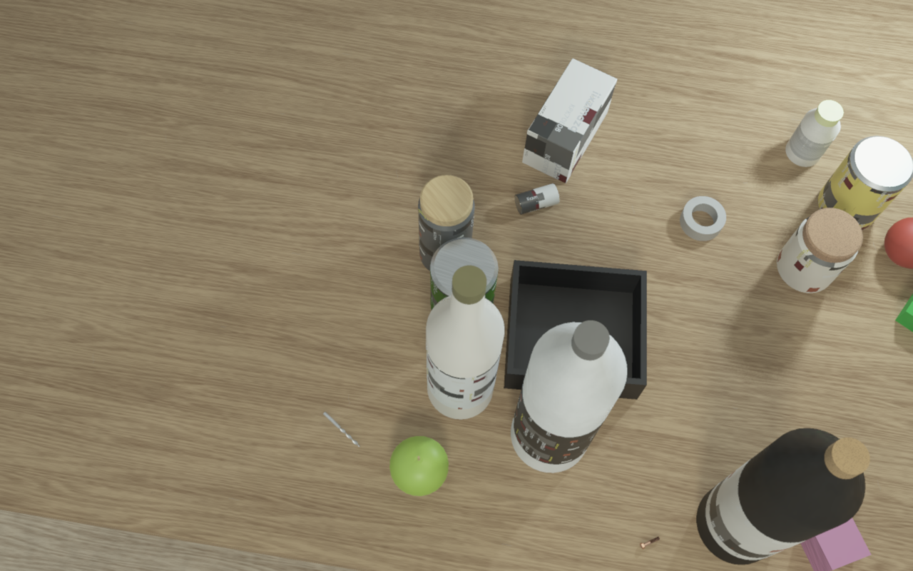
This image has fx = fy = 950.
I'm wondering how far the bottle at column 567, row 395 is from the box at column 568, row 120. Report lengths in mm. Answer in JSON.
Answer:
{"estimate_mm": 438}
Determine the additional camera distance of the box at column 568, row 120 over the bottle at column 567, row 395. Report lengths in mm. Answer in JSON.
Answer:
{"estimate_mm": 321}
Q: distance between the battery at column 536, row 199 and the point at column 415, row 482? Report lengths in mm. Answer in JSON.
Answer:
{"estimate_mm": 381}
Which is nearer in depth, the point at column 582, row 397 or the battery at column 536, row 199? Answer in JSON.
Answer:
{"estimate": "point at column 582, row 397"}
